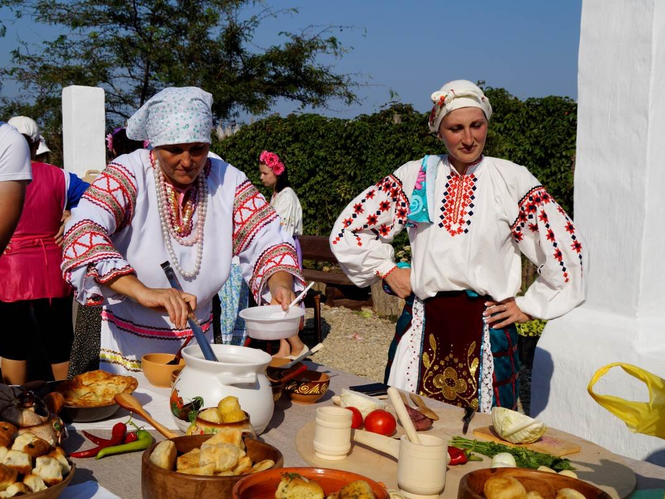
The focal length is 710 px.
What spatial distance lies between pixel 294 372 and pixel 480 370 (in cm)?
114

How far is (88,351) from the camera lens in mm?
3416

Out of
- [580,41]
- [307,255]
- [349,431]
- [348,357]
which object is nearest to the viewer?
[349,431]

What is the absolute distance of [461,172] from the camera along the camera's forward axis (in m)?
3.03

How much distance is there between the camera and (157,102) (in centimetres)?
240

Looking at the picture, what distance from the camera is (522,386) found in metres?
6.05

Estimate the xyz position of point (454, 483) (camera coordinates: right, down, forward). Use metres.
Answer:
(0.27, 0.52, 1.55)

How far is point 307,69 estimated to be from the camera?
19304 mm

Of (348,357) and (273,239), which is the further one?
(348,357)

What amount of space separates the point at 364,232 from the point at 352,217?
0.29 ft

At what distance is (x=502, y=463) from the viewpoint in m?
1.58

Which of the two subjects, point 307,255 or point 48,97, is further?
point 48,97

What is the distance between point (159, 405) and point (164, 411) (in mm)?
55

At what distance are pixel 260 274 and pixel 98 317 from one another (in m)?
1.21

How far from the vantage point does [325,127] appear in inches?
438

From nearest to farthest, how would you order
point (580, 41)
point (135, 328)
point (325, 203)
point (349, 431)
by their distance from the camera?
point (349, 431) < point (135, 328) < point (580, 41) < point (325, 203)

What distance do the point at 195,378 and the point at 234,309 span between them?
3.80 m

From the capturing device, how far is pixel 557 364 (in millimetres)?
3898

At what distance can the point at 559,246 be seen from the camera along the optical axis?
2.94 metres

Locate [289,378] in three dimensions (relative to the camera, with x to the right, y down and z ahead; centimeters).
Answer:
(-13, 38, 211)

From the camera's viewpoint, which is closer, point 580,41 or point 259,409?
point 259,409

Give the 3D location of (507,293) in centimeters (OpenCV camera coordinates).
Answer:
(72, 18, 291)

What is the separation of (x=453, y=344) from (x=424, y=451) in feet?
5.24
